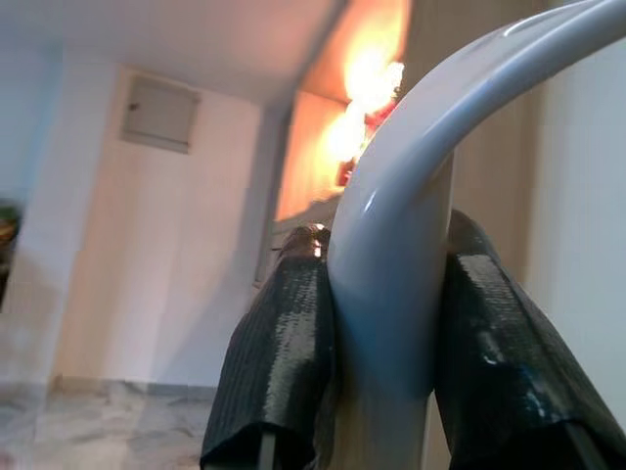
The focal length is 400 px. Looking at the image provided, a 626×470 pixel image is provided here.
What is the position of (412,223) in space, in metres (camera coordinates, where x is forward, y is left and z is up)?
(0.062, -0.015, 0.000)

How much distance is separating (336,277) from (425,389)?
29 mm

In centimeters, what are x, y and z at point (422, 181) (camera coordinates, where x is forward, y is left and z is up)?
(6.2, -1.7, 0.7)

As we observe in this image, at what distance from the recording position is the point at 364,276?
68mm

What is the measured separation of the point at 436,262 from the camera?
0.064m

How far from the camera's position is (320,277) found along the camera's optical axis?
0.070 meters

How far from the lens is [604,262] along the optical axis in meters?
0.795

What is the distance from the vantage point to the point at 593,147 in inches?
32.96

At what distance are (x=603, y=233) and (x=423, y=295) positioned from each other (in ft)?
3.065

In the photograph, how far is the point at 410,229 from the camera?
62 millimetres

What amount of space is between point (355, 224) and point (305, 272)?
1.2 centimetres

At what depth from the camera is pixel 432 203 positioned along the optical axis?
0.207 ft

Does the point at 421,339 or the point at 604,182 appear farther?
the point at 604,182

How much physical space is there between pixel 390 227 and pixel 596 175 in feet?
3.156

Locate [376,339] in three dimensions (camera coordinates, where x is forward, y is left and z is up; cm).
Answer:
(6.8, -1.1, -1.9)

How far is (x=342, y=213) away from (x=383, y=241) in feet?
0.042

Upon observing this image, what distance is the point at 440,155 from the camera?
0.062 m

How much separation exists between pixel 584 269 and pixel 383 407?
93.3 cm

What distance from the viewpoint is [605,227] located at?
0.802 meters
